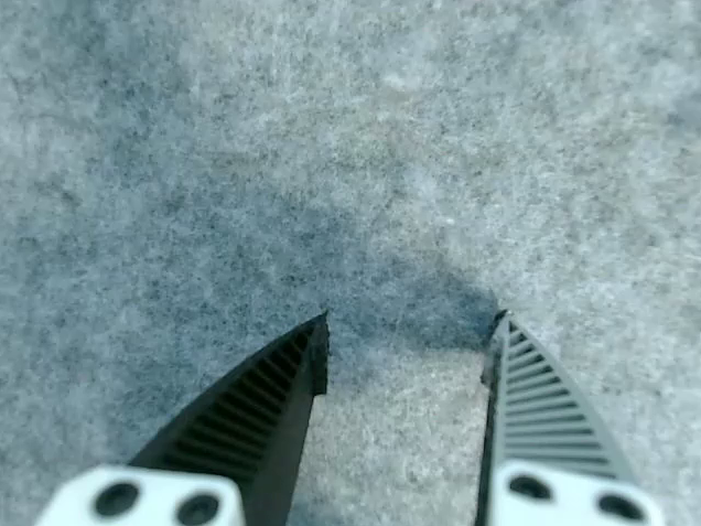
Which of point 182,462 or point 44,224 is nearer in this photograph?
point 182,462

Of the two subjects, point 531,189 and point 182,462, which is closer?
point 182,462

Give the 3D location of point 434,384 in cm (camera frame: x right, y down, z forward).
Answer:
(2.4, 3.4, 14.0)

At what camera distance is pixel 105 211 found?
0.564ft

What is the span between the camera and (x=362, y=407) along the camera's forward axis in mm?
146

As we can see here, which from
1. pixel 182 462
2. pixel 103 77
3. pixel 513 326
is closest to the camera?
pixel 182 462

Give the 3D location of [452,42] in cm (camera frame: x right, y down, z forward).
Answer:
(2.9, -6.2, 14.2)

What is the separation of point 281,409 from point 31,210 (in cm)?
13.8

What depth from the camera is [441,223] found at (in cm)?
14.1

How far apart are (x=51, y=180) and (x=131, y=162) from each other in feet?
0.113

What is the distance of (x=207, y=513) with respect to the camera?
0.074m

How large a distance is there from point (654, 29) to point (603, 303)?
7.2 centimetres

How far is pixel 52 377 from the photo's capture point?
0.578 feet

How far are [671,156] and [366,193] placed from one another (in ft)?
0.260

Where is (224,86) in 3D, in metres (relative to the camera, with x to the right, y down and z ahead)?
(-0.040, -0.057, 0.161)

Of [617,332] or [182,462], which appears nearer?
[182,462]

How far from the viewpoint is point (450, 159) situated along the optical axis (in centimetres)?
14.1

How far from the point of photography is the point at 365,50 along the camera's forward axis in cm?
14.9

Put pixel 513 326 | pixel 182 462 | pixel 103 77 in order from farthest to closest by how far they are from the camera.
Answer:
pixel 103 77
pixel 513 326
pixel 182 462

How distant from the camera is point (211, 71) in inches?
6.38

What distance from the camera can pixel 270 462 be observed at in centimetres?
9.1

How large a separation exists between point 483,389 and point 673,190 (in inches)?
2.78

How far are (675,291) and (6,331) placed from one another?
216 millimetres
